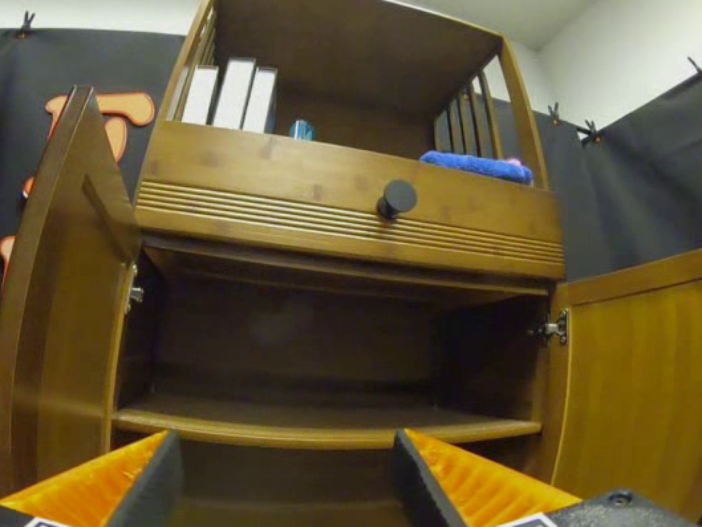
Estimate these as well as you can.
How far off is the point at (603,244) from the brown wooden double-door shoe cabinet @ (344,211)? Tell me briefly.
About 111.4 cm apart.
The point at (268,158) to the point at (218,348), how far? Answer in a sentence.
My estimate is 46.4 cm.
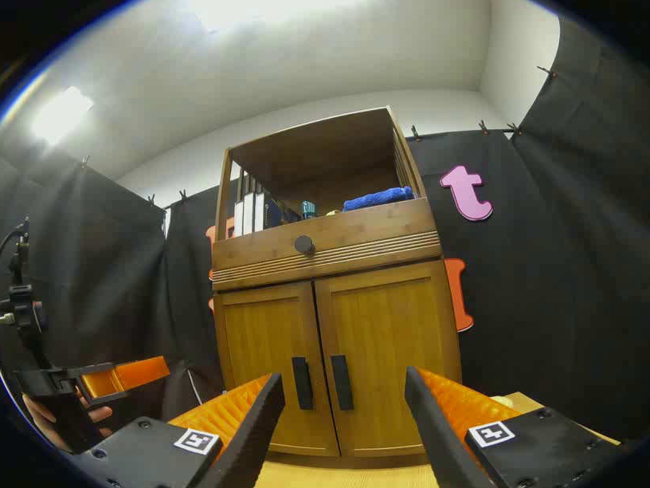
How far off is the point at (142,174) from the point at (424,304)? Tell me briefly.
About 327.1 cm apart.
The point at (313,98) to the point at (495,277), how far? Answer in a sentence.
My estimate is 231.1 cm.
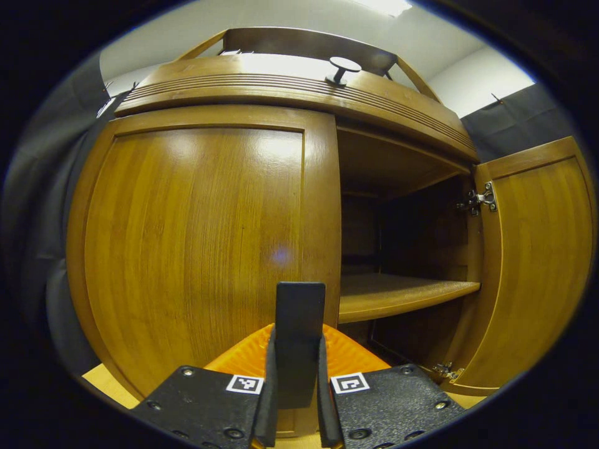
How far off is the dark door handle @ (300,318) from the point at (151,178)? Tell me briefly.
About 17.6 cm apart.
The point at (314,313) to the point at (317,231), how far? Answer in a sentence.
My estimate is 7.7 cm.
